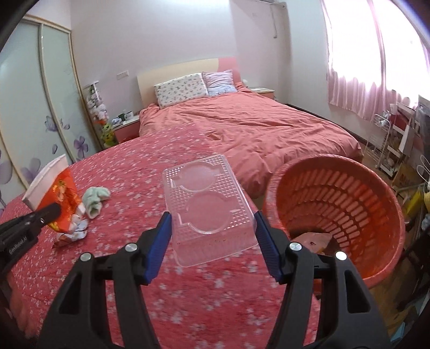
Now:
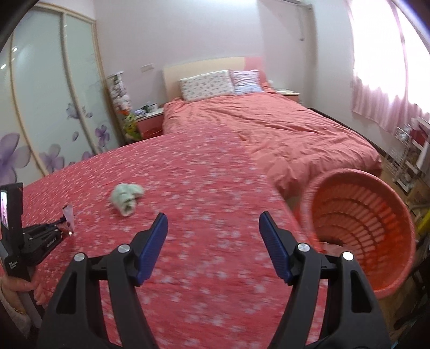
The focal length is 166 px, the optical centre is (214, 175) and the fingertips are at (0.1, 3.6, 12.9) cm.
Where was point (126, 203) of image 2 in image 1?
[92, 206]
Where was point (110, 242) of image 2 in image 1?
[80, 244]
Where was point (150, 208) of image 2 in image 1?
[115, 209]
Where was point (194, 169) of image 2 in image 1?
[157, 168]
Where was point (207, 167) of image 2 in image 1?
[169, 165]
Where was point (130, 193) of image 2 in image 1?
[96, 195]
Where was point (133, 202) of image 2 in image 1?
[99, 204]
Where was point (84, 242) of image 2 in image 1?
[58, 246]
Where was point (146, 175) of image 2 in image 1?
[113, 178]
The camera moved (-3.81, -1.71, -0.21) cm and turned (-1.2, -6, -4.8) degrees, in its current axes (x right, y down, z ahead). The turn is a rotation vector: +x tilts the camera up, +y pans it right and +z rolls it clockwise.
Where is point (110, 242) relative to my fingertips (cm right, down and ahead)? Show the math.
In image 1: (80, 244)
Lens distortion: too large to triangulate
Estimated depth ~ 20.6 cm
Right of the camera ~ -16.1 cm
Down from the camera ~ 10.5 cm
Offset = (right, down, depth) - fingertips = (-16.1, 10.5, 20.6) - (0.1, 3.6, 12.9) = (-16.2, 6.9, 7.7) cm
Between the fingers? no
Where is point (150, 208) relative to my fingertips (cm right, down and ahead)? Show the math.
In image 1: (115, 209)
Lens distortion: too large to triangulate
Estimated depth ~ 26.0 cm
Right of the camera ~ -10.7 cm
Down from the camera ~ 5.5 cm
Offset = (right, down, depth) - fingertips = (-10.7, 5.5, 26.0) - (0.1, 3.6, 12.9) = (-10.8, 1.9, 13.1) cm
Between the fingers? no
